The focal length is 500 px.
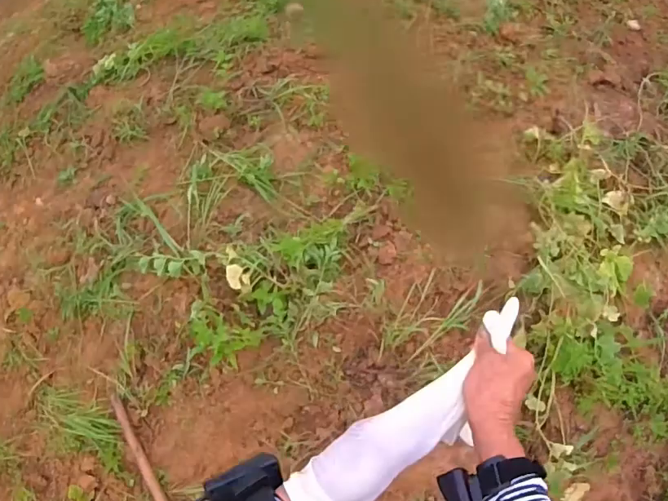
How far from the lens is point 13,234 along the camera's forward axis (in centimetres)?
152.0

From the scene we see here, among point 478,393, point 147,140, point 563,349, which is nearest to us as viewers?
point 478,393

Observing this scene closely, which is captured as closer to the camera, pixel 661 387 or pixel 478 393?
pixel 478 393

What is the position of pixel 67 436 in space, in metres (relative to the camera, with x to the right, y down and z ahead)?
(-0.753, 0.493, 1.193)

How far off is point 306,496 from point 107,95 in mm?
1819

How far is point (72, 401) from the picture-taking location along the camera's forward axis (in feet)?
4.181

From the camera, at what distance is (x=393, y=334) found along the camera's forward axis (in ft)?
4.201

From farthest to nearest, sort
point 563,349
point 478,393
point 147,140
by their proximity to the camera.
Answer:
point 147,140
point 563,349
point 478,393

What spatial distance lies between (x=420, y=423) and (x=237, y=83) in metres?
1.582

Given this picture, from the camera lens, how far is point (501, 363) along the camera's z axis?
0.466 metres

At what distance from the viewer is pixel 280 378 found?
1289 millimetres

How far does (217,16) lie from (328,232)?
1.144 meters

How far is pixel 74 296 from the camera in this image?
1377 mm

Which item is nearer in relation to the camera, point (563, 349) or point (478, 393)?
point (478, 393)

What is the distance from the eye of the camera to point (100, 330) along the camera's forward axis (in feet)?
4.393

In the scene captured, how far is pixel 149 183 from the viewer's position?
1.588m

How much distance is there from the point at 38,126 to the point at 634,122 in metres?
2.303

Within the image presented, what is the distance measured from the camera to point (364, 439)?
1.275 feet

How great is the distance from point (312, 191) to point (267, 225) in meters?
0.182

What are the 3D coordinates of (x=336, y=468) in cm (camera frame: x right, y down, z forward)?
(0.1, 17.4, 37.6)

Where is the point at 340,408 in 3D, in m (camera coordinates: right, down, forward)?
(0.016, 0.410, 1.266)

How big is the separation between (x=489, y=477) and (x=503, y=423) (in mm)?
54

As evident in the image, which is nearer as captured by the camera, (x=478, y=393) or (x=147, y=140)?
(x=478, y=393)
